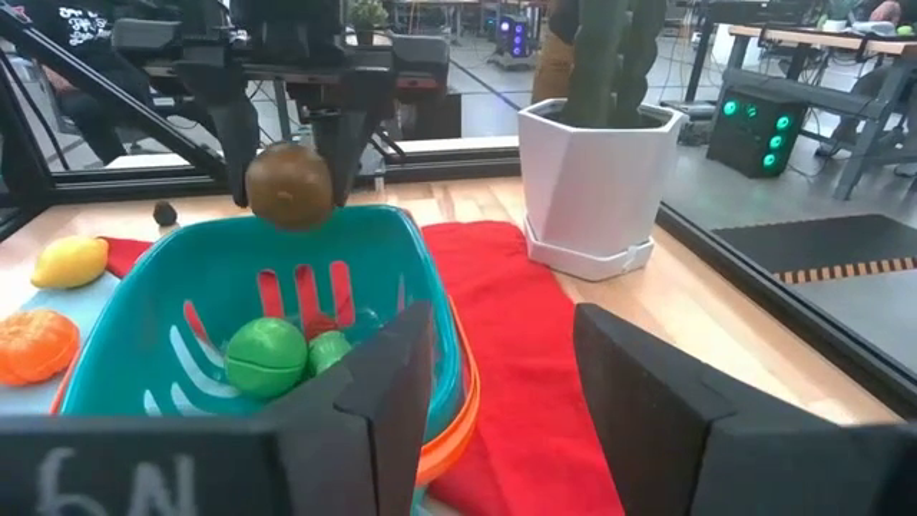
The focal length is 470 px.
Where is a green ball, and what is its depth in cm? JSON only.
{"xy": [265, 350], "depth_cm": 28.7}
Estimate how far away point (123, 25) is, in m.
0.26
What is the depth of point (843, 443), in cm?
4.2
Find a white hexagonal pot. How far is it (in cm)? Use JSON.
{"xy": [596, 171], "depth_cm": 38.2}
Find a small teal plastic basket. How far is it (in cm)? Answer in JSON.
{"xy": [148, 371], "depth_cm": 24.7}
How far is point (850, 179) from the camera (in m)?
2.99
